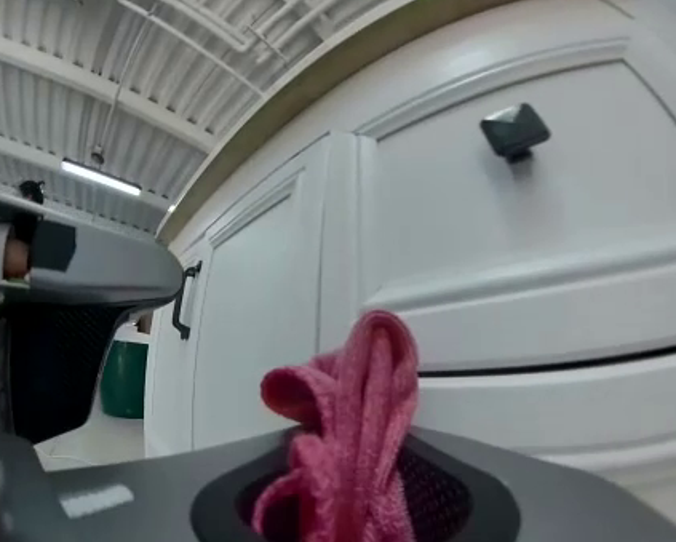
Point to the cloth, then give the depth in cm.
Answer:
[345, 461], 6.9 cm

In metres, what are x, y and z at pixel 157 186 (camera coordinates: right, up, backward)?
(-2.703, 1.320, -3.184)

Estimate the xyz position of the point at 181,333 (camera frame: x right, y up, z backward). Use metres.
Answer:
(-0.254, -0.093, -0.348)

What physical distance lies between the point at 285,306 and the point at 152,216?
4853 millimetres

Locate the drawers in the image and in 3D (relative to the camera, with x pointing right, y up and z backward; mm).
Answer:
(568,215), at (105, 30, -83)

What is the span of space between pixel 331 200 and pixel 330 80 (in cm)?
18.7

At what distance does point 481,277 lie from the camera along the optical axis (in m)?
0.100

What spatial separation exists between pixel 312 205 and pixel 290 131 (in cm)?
16.1

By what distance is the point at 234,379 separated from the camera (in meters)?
0.218

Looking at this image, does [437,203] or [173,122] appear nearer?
[437,203]

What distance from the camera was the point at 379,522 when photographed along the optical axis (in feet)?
0.190

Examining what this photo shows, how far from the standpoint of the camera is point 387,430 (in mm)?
78

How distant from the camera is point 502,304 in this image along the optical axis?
0.289 feet

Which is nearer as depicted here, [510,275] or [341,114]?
[510,275]

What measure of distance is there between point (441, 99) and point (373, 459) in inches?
8.41

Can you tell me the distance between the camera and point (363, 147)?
0.605ft

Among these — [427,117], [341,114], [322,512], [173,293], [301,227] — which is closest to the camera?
[322,512]

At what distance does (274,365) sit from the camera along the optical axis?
0.181m

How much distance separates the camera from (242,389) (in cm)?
20.4
